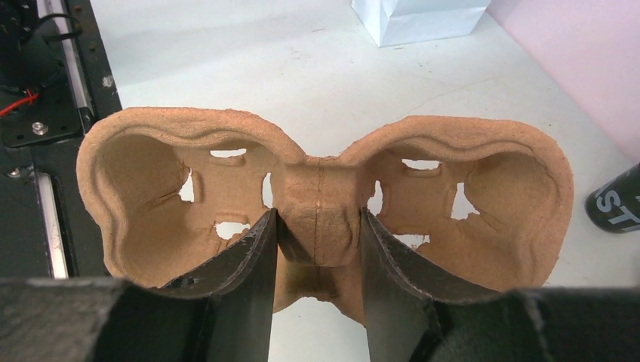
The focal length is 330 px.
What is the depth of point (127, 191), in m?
0.151
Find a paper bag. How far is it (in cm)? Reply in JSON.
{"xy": [401, 22], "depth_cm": 52.1}
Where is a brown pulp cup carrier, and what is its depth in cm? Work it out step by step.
Pixel: (125, 186)
Endpoints: (88, 209), (567, 224)
Span in the image = √((567 − 88)² + (224 − 209)²) = 479 px
Actual span ≈ 20.9 cm
Distance = focal length × actual span / span in the image = 330 × 20.9 / 479 = 14.4 cm
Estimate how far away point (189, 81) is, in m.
0.440
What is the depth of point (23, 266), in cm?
29.8
